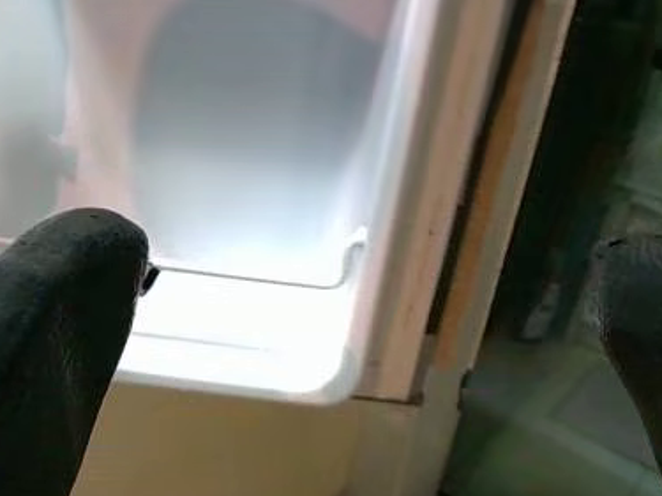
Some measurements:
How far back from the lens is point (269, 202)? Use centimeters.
The camera is 35.4 cm from point (269, 202).

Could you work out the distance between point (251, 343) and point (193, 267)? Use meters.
I'd say 0.052 m.

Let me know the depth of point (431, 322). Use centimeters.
Its depth is about 37.0 cm.

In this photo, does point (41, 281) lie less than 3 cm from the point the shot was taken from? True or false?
False

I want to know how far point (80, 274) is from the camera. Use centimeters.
Point (80, 274) sits about 7.8 cm away.

